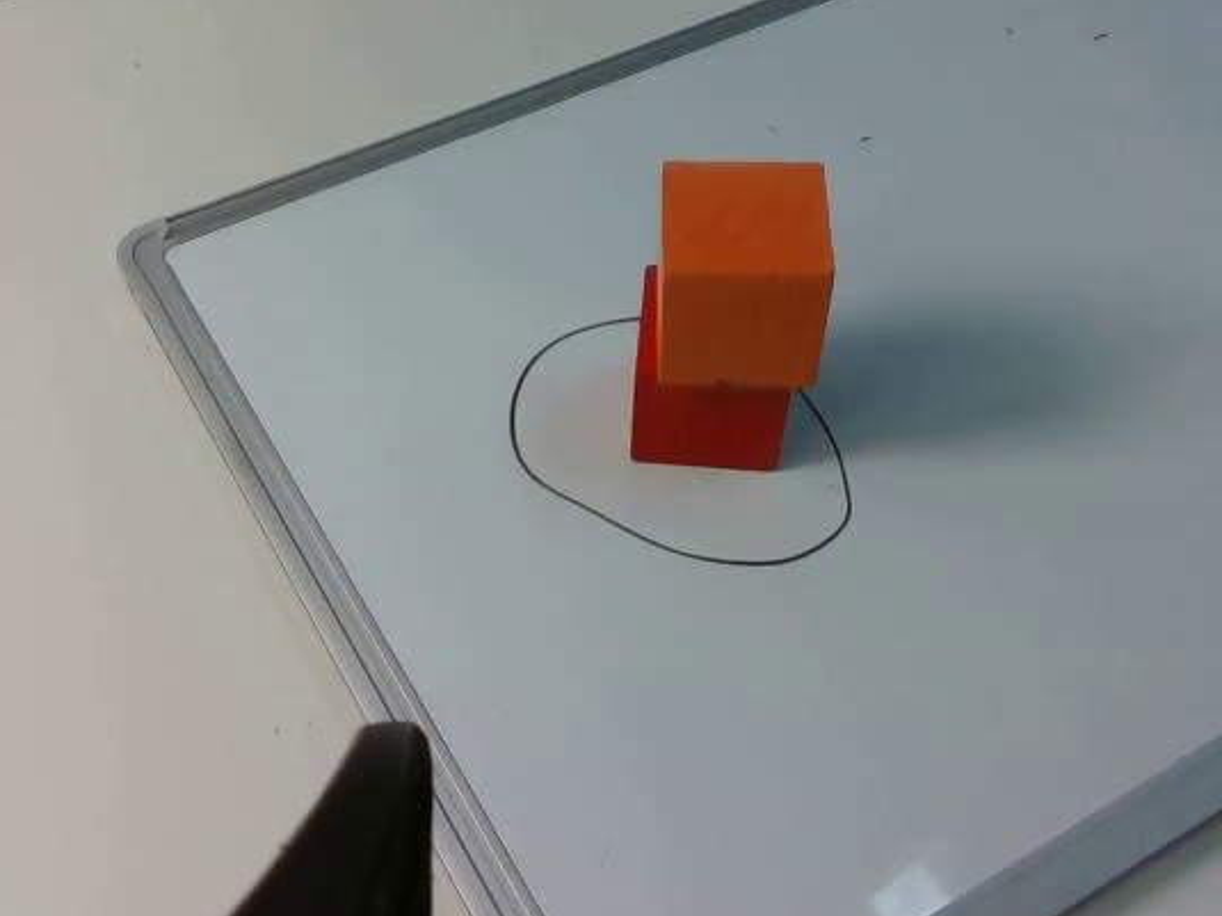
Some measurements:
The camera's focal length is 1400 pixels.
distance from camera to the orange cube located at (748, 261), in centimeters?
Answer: roughly 40.9 centimeters
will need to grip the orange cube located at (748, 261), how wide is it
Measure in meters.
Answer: roughly 0.050 meters
